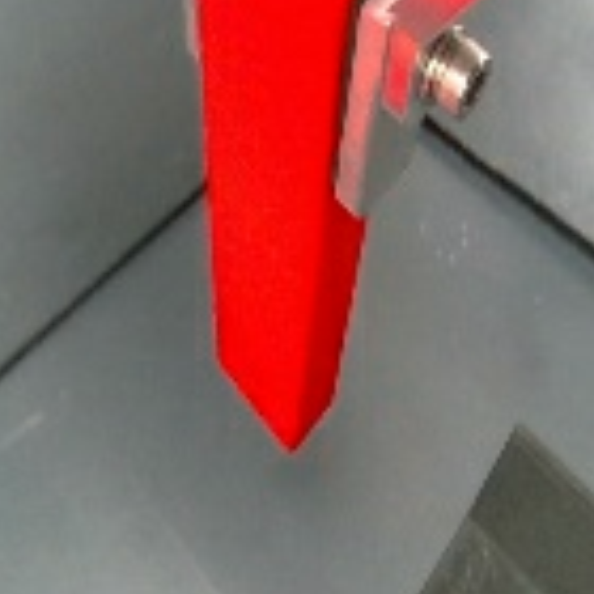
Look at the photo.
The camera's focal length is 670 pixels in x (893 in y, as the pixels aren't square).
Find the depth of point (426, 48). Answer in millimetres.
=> Depth: 109 mm.
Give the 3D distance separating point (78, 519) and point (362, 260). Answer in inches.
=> Approximately 7.3 in.
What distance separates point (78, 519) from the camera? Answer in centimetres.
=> I'd say 31.8 cm.
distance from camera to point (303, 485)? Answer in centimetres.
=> The camera is 33.0 cm from point (303, 485).
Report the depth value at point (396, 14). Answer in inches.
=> 4.2 in or so.
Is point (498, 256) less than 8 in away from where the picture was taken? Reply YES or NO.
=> NO
